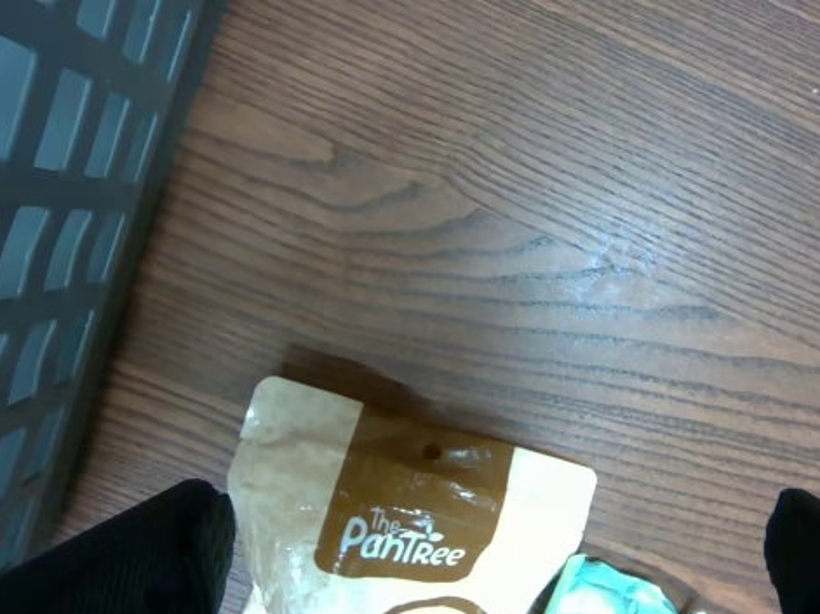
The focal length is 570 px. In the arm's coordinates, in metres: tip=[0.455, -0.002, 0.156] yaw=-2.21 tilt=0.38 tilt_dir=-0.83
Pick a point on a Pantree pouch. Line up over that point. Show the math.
Pantree pouch: at (411, 520)
Spot straight below the gripper: (463, 360)
Gap right in the picture ≈ -0.021 m
Gap up in the picture ≈ -0.061 m
Picture right, in the arm's axes = (cos(yaw), sin(yaw)) = (cos(-2.21), sin(-2.21)) = (-0.597, -0.803)
Picture up, in the arm's axes = (-sin(yaw), cos(yaw)) = (0.803, -0.597)
Move = gap right × picture right + gap up × picture up = -0.021 × (-0.597, -0.803) + (-0.061) × (0.803, -0.597) = (-0.036, 0.053) m
Target = tip + move = (0.455, -0.002) + (-0.036, 0.053) = (0.419, 0.051) m
Length of the move = √((-0.036)² + 0.053²) = 0.064 m
Already lined up (within 0.02 m)? 0.064 ≥ 0.02, so no
